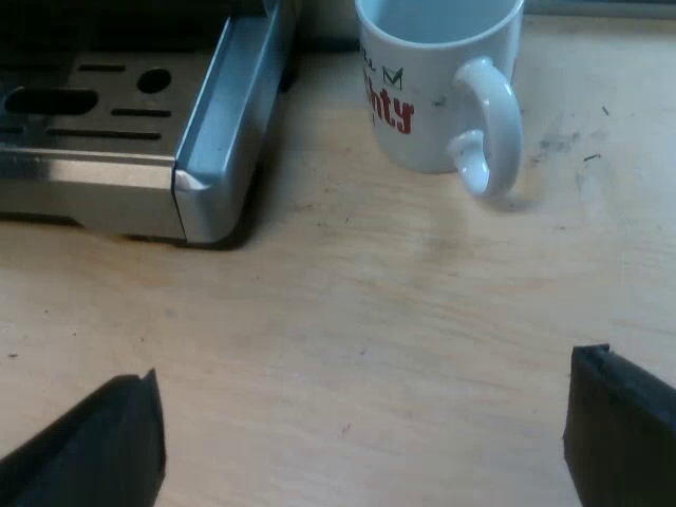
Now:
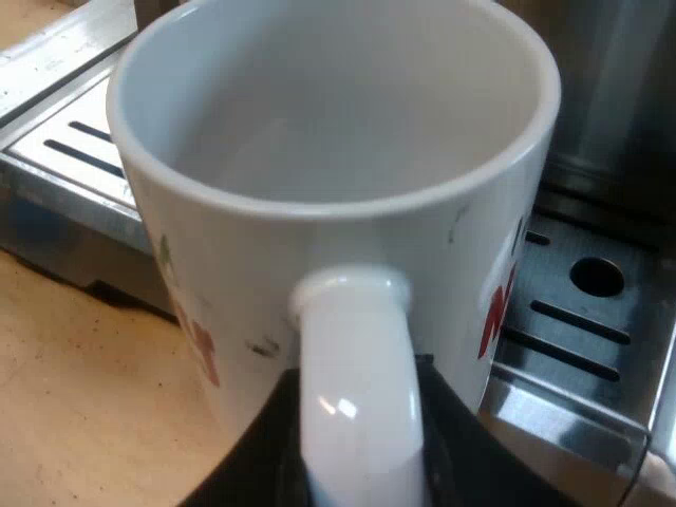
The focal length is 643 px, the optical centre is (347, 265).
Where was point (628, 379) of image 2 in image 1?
[167, 135]
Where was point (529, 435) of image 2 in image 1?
[111, 187]
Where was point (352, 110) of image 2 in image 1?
out of view
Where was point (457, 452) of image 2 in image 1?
on the gripper
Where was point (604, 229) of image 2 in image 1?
[161, 47]
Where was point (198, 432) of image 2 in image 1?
out of view
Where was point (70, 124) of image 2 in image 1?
out of view
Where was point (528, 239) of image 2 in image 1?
[112, 70]
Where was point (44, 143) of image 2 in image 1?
out of view
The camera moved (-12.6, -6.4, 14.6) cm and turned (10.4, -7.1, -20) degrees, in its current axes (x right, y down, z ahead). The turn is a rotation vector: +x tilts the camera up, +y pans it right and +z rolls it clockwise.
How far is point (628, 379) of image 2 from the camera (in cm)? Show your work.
In image 1: (167, 135)
Lens distortion: small
With the camera's turn undone = (167, 135) rotated by (-10.4, 7.1, 20) degrees = (285, 215)
Shift in x = 285 − 628 = -343 px
Pixels from centre = 285 − 347 = -62 px
Depth = (focal length × move right − pixels from centre × move ahead) / shift = (643 × (-12.6) − (-62) × 14.6) / (-343) = (-8101.8 − (-905.2)) / (-343) = -7196.6 / (-343) = 21.0 cm
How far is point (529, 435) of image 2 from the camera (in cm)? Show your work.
In image 1: (111, 187)
Lens distortion: small
With the camera's turn undone = (111, 187) rotated by (-10.4, 7.1, 20) degrees = (218, 244)
Shift in x = 218 − 529 = -311 px
Pixels from centre = 218 − 347 = -129 px
Depth = (focal length × move right − pixels from centre × move ahead) / shift = (643 × (-12.6) − (-129) × 14.6) / (-311) = (-8101.8 − (-1883.4)) / (-311) = -6218.4 / (-311) = 20.0 cm
